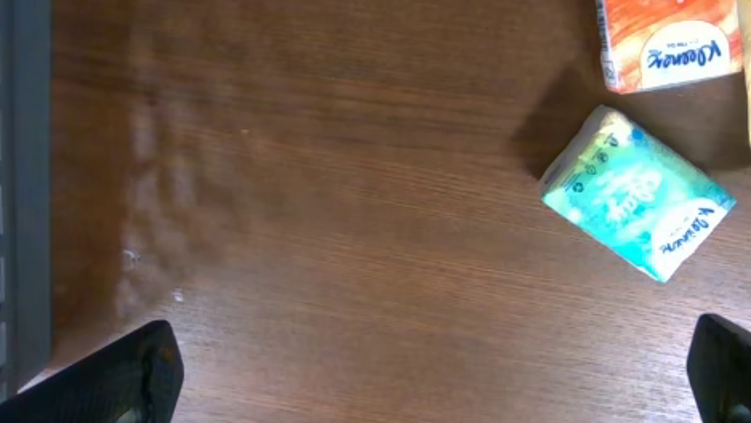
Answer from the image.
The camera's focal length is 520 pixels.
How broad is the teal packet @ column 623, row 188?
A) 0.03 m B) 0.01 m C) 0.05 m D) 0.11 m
C) 0.05 m
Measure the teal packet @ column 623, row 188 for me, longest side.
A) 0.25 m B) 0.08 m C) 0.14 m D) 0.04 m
B) 0.08 m
